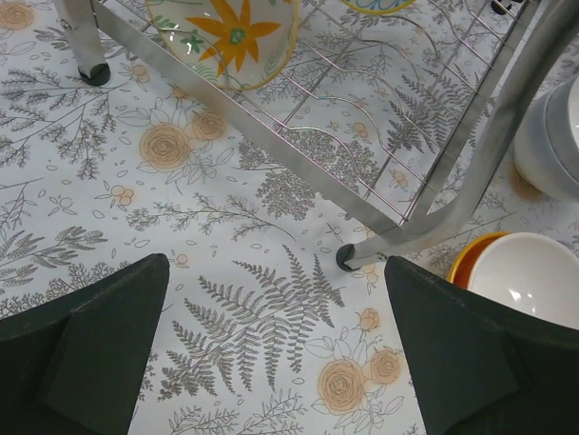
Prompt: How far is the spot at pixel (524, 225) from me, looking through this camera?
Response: 15.1 inches.

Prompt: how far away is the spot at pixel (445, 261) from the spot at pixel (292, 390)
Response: 7.1 inches.

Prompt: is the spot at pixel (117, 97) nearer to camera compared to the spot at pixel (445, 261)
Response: Yes.

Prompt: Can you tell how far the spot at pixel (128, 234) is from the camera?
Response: 10.9 inches.

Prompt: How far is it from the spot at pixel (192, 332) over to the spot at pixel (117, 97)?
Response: 7.7 inches.

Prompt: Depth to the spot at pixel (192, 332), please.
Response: 10.7 inches.

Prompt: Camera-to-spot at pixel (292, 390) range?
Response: 11.1 inches.

